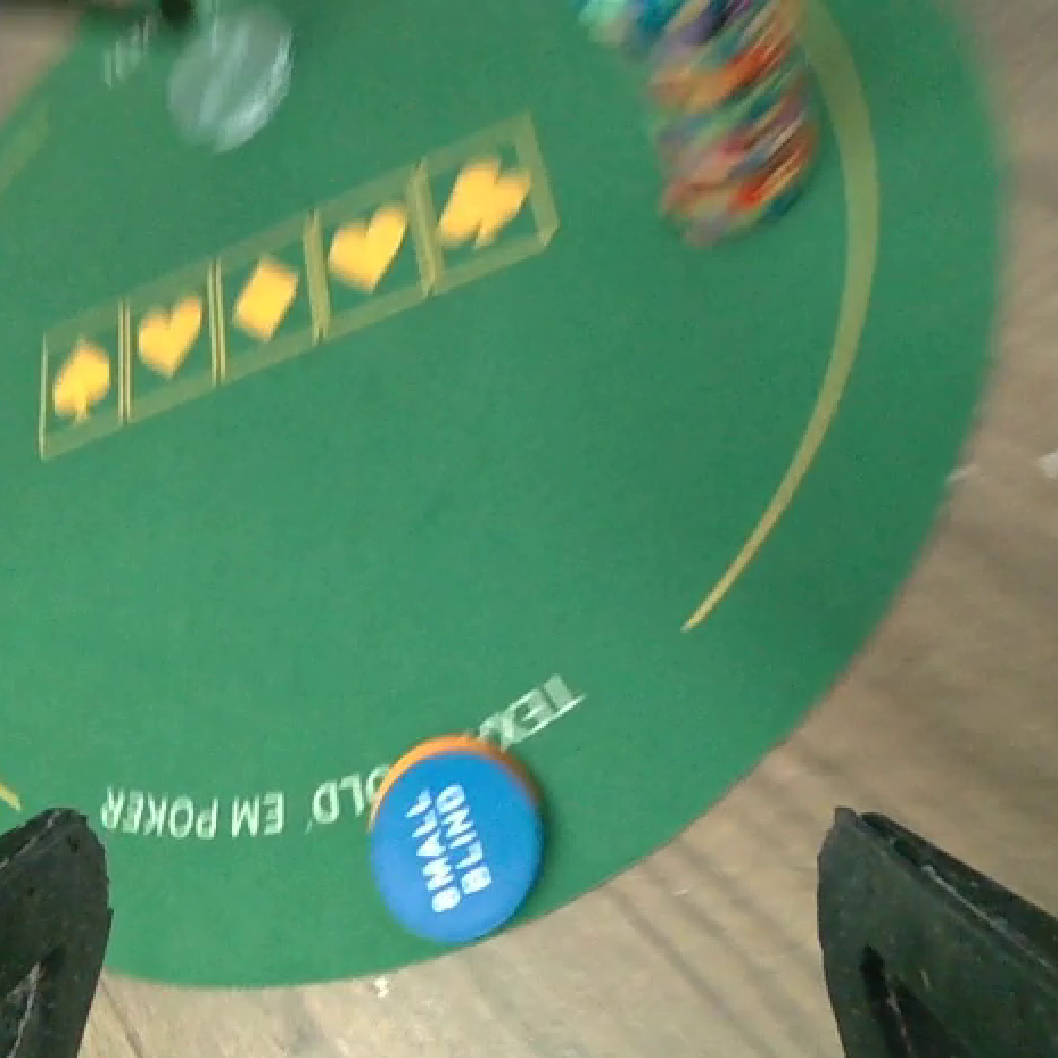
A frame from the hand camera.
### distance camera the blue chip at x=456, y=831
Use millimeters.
About 237 mm.

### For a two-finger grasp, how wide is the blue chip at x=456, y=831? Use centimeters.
About 4.8 cm.

